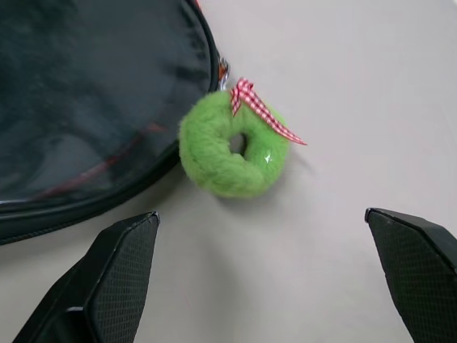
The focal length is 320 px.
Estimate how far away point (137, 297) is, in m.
0.082
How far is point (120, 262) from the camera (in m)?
0.072
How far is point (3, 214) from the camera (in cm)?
12.7
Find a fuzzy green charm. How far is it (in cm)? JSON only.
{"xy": [225, 173], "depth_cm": 15.0}
